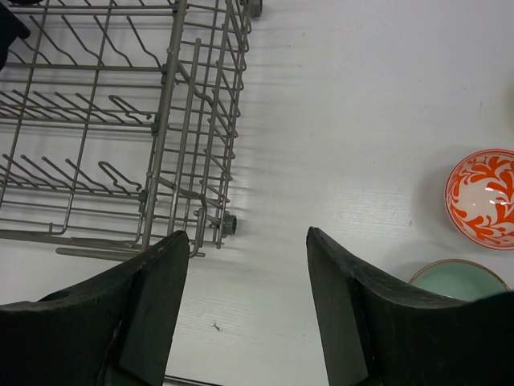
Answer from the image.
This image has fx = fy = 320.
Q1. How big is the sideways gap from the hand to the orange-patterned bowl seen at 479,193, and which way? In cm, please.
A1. Right 28.1 centimeters

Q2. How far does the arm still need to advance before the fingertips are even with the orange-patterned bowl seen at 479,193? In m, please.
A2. 0.171 meters

